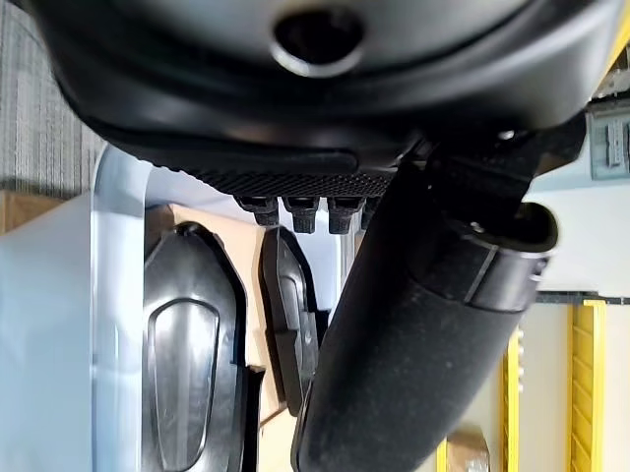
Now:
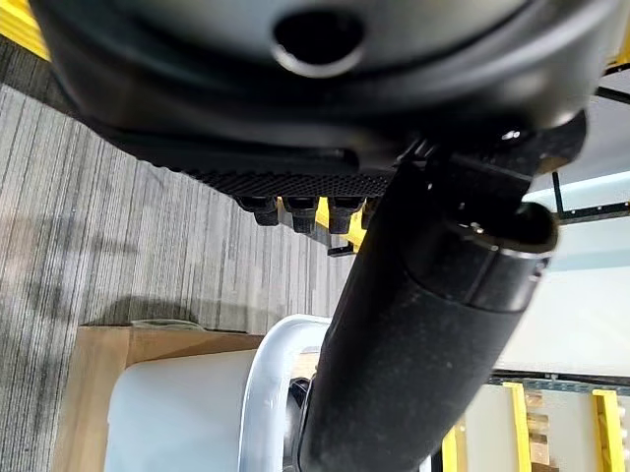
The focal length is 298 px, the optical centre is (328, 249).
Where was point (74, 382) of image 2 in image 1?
out of view
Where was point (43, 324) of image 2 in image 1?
out of view
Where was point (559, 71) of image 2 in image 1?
on the gripper
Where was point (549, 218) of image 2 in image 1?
on the gripper
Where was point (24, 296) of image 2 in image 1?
out of view
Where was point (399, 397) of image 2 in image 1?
on the gripper
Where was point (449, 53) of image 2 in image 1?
on the gripper
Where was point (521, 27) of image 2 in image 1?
on the gripper
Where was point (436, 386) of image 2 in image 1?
on the gripper
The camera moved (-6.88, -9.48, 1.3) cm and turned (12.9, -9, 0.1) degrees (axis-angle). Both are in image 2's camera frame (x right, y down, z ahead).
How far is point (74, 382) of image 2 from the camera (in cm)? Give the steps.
In image 1: out of view, so can't triangulate
Estimated depth ≈ 50.6 cm
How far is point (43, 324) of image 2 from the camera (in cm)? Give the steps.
In image 1: out of view, so can't triangulate
Estimated depth ≈ 51.5 cm
